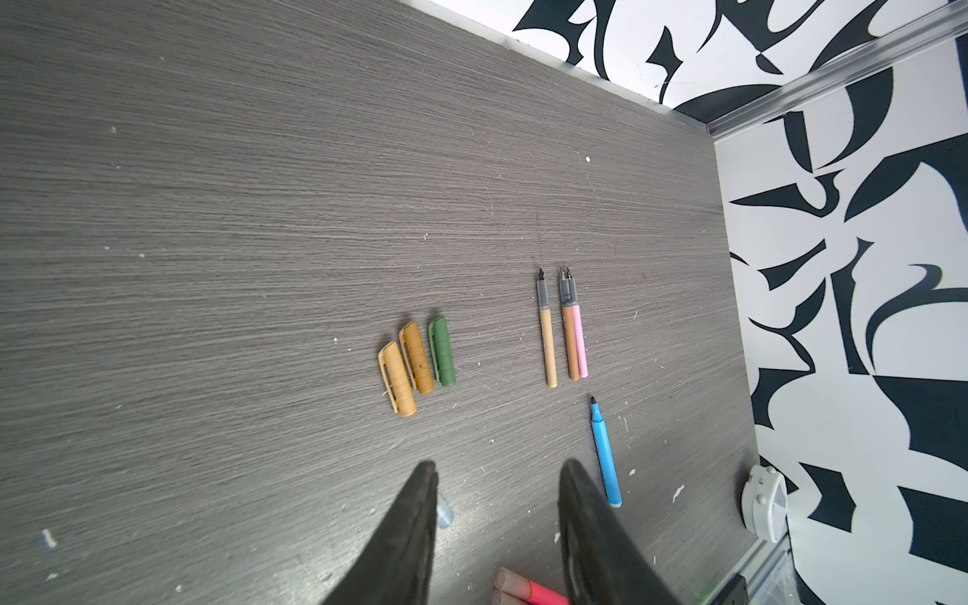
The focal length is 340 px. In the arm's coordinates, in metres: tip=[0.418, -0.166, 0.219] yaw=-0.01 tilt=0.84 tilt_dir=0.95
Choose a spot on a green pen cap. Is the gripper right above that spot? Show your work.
Green pen cap: pixel (438, 335)
Spot straight below the gripper: (348, 404)
Error right in the picture ≈ 0.068 m
Error up in the picture ≈ 0.052 m
Picture right, in the arm's axes = (cos(yaw), sin(yaw)) = (cos(-0.01), sin(-0.01)) = (1.000, -0.010)
Picture up, in the arm's axes = (-sin(yaw), cos(yaw)) = (0.010, 1.000)
Move = error right * picture right + error up * picture up = 0.068 * (1.000, -0.010) + 0.052 * (0.010, 1.000) = (0.069, 0.051) m
Target = tip + move = (0.418, -0.166) + (0.069, 0.051) = (0.487, -0.115) m
Distance to move = sqrt(0.069^2 + 0.051^2) = 0.086 m
Lined up (within 0.02 m)? 0.086 >= 0.02, so no
